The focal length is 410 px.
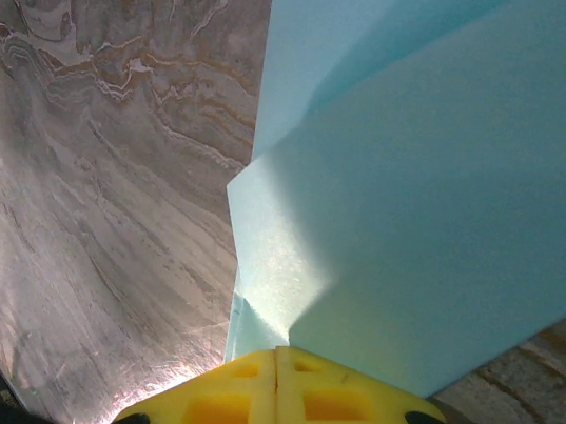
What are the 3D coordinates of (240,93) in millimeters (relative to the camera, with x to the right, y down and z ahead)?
(-9, -25, 86)

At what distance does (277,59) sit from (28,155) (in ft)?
0.521

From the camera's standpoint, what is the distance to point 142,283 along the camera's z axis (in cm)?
13.6

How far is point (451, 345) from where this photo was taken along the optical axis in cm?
6.6

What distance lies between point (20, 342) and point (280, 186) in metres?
0.297

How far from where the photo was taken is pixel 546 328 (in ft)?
0.185

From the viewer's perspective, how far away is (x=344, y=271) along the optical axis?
3.05 inches

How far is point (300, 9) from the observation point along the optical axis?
2.82 inches

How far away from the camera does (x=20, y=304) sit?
0.261 metres

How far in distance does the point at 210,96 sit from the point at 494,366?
2.97 inches

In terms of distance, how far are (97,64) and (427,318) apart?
0.117 meters

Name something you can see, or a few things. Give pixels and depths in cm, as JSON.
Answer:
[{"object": "folded paper", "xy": [431, 170], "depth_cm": 6.3}]

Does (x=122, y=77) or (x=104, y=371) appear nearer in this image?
(x=122, y=77)

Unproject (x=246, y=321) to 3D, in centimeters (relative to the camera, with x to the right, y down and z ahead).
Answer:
(-0.9, 2.7, 10.1)

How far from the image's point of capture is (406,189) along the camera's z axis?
0.066 m

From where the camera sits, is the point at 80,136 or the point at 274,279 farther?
the point at 80,136

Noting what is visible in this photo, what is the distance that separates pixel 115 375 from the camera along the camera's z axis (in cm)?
17.3
